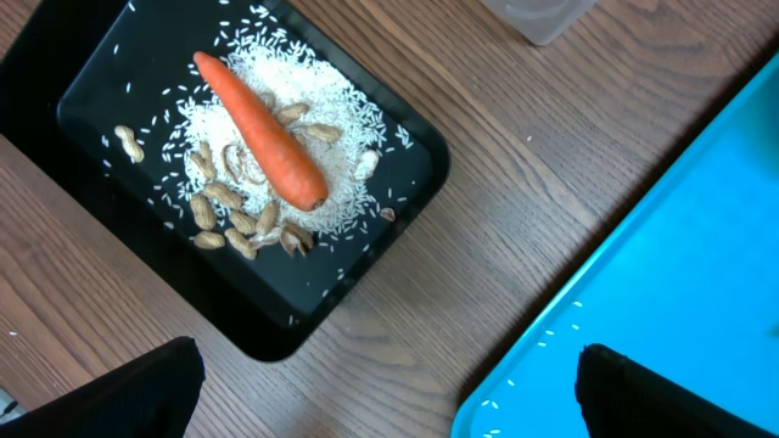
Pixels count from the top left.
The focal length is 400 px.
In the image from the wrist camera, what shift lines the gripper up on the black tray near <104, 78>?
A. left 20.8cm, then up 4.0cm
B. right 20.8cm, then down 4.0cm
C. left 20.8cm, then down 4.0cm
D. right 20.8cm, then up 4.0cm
A
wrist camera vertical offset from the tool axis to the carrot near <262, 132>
Up 1.4cm.
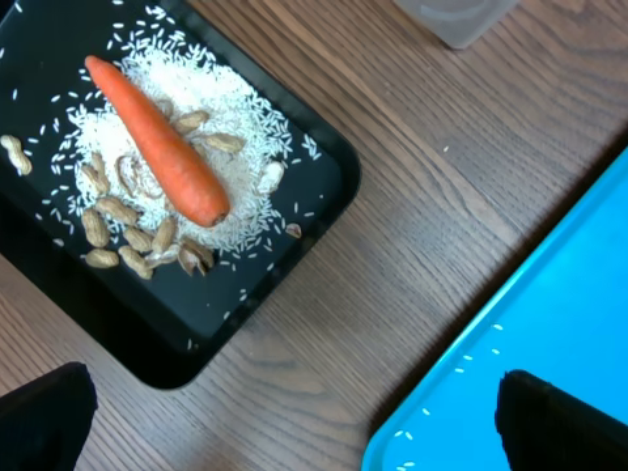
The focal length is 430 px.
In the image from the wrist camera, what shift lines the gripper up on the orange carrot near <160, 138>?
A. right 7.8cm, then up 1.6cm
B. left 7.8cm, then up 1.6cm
B
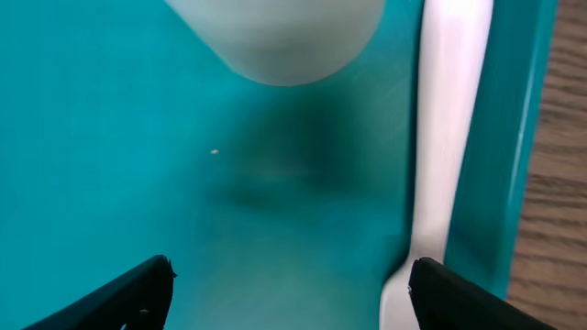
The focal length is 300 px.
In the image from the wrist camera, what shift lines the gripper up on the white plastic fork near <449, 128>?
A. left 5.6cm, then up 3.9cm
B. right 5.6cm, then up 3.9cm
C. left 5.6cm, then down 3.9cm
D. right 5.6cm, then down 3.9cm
B
